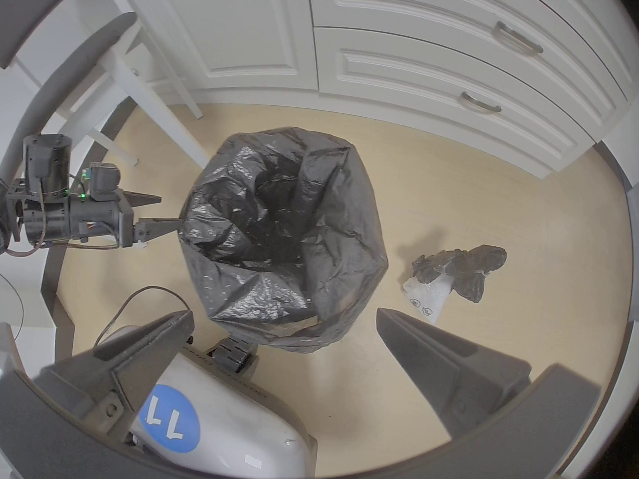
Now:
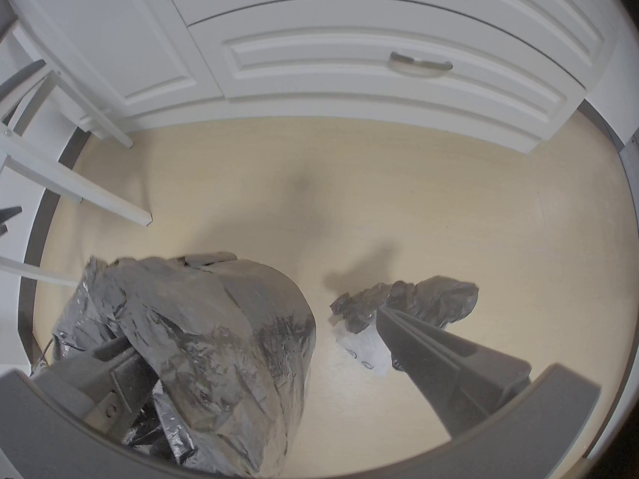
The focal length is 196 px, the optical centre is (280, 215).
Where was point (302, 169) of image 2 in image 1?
[380, 163]
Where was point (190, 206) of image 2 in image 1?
hidden
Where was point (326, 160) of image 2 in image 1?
[397, 160]
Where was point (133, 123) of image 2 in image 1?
[206, 95]
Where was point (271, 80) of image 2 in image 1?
[366, 88]
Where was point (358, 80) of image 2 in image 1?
[432, 104]
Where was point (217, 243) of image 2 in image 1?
hidden
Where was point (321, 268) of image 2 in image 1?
[394, 241]
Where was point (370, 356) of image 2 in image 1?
[432, 302]
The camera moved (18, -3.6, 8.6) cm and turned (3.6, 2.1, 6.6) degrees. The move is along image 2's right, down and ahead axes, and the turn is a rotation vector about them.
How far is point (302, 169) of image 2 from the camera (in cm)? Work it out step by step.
Match in image 1: (380, 163)
Lens distortion: too large to triangulate
Depth ≈ 39.4 cm
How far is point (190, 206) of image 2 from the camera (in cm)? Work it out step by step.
Match in image 1: hidden, so can't triangulate
Depth ≈ 42.8 cm
